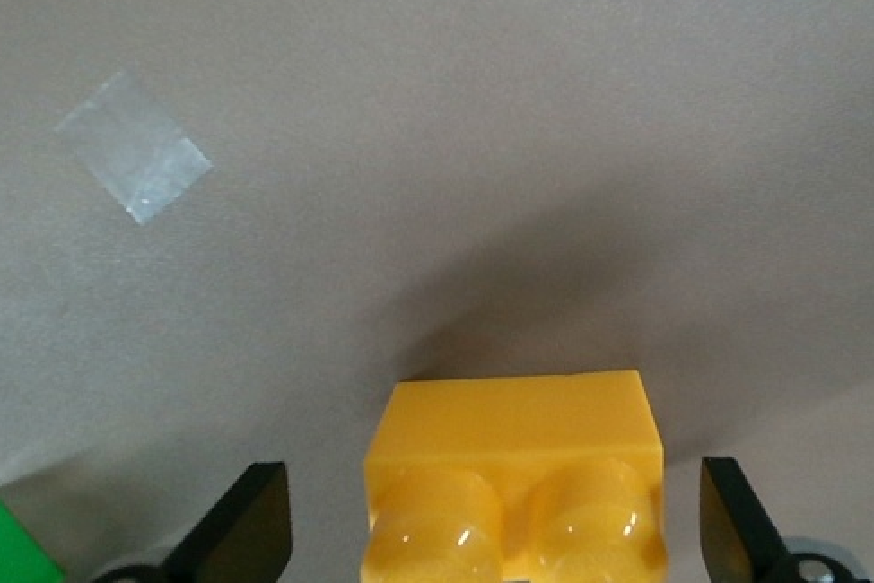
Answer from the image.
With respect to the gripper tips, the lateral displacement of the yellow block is 0.4 cm right.
